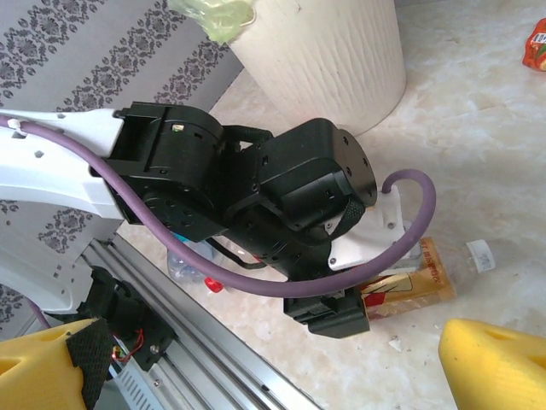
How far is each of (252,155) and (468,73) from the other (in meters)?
0.446

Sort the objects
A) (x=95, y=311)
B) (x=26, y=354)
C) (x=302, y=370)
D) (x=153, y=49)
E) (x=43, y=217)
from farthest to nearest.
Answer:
(x=153, y=49), (x=43, y=217), (x=95, y=311), (x=302, y=370), (x=26, y=354)

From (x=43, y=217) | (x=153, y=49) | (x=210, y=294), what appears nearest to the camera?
(x=210, y=294)

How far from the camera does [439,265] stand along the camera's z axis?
337 millimetres

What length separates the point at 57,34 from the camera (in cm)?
64.7

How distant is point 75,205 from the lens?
0.230m

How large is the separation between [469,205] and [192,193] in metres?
0.348

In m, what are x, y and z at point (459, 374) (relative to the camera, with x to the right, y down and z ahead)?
(0.048, 0.042, 0.085)

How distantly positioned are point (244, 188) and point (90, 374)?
0.153 m

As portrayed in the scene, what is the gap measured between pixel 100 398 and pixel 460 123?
68.8cm

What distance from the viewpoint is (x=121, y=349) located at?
556mm

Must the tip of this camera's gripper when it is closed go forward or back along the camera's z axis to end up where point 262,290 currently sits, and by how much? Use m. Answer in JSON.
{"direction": "forward", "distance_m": 0.067}

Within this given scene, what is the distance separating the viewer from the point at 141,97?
31.13 inches

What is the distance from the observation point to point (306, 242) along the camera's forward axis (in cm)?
26.7

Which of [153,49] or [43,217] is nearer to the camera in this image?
[43,217]

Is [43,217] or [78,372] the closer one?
[78,372]

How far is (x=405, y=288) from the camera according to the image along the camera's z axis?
1.103 feet

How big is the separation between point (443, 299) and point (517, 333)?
29.7 cm

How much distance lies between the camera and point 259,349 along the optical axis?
0.437 metres

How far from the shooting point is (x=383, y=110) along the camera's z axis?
1.738 ft

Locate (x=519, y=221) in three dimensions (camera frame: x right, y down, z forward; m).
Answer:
(0.271, 0.014, 0.365)

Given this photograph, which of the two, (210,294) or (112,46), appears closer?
(210,294)

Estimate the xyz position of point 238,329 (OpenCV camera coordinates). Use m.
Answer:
(-0.049, 0.169, 0.470)

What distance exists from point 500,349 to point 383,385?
32.3cm

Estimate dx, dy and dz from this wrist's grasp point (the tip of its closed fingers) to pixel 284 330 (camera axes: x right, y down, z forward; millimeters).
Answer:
(14, 122, 342)

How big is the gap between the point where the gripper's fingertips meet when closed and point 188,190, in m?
0.128

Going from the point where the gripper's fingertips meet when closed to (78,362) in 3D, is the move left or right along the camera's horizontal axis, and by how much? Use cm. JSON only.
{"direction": "left", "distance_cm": 4.7}
